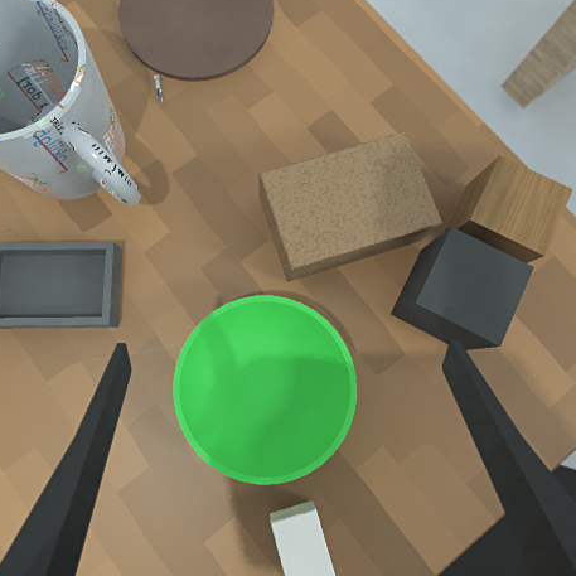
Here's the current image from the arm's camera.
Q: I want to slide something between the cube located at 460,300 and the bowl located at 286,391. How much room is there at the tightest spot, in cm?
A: 3.4 centimetres
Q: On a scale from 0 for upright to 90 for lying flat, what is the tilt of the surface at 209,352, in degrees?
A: 44°
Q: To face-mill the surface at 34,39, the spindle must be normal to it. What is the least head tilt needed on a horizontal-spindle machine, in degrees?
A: 3°
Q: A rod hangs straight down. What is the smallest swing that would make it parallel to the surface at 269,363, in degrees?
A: 90°
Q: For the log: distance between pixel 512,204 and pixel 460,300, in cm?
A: 5.6 centimetres
